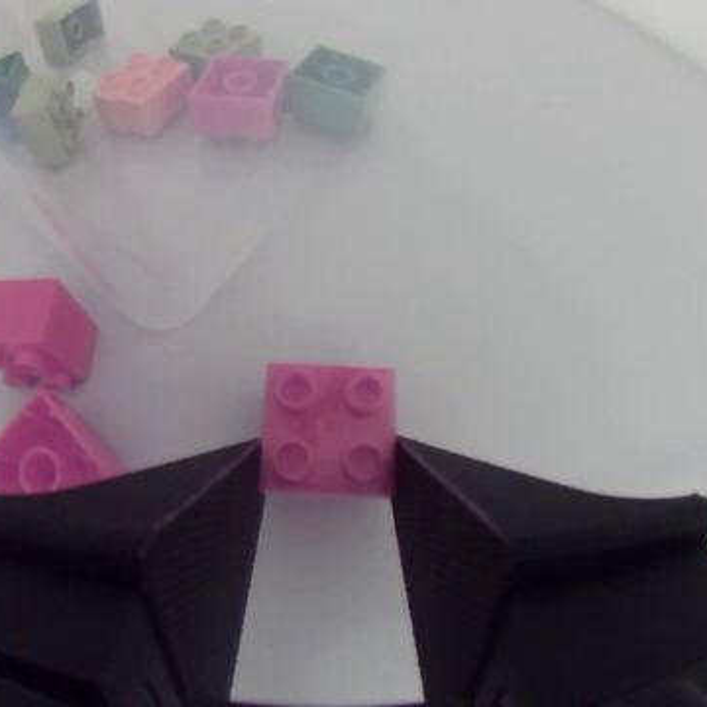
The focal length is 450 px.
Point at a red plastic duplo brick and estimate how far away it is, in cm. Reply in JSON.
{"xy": [328, 417], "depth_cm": 10.1}
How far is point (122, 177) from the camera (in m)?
0.15
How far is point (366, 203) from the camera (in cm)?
15.7
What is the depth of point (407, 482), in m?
0.09
